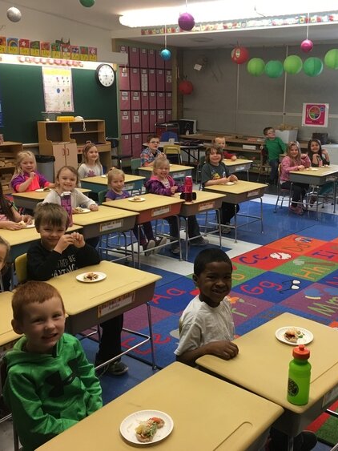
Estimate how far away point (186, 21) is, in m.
5.99
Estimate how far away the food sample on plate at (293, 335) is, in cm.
219.7
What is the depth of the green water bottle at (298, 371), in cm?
169.1
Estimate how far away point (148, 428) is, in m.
1.50
